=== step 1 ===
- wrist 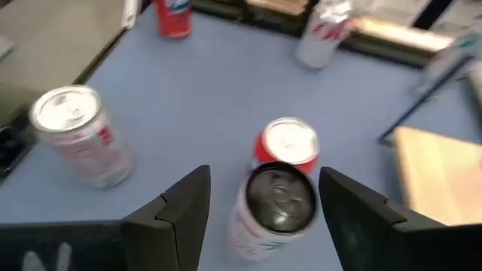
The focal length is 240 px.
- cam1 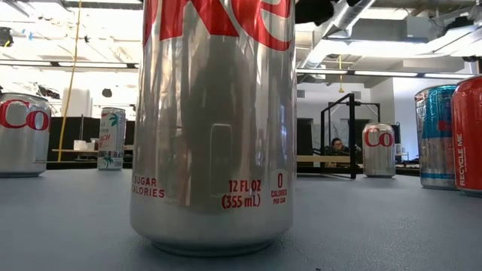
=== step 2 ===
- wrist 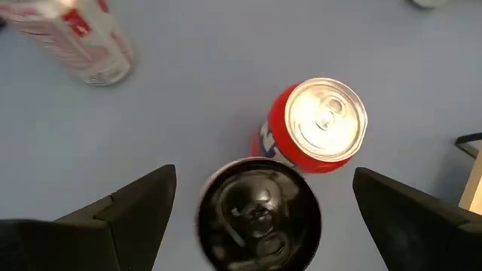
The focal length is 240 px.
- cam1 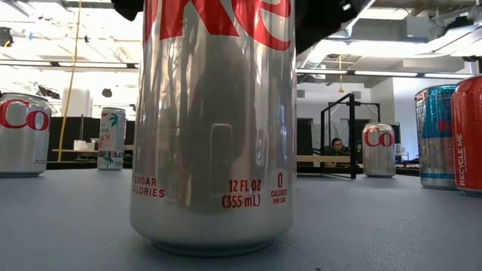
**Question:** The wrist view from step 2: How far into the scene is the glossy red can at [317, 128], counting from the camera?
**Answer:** 15.3 cm

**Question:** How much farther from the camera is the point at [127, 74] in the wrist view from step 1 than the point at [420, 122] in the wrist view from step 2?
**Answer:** 11.8 cm

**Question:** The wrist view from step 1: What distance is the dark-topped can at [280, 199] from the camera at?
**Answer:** 17.3 cm

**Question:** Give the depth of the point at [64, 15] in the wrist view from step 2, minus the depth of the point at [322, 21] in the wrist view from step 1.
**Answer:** -26.0 cm

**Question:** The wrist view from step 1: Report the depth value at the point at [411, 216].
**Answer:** 6.4 cm

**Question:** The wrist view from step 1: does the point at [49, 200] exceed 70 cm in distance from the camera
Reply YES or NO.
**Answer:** NO

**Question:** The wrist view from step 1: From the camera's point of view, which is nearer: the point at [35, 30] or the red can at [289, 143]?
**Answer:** the red can at [289, 143]

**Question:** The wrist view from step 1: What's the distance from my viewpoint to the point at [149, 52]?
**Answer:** 46.0 cm

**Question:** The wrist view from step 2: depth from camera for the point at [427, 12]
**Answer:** 33.9 cm

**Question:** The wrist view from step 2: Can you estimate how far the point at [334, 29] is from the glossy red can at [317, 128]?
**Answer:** 22.2 cm

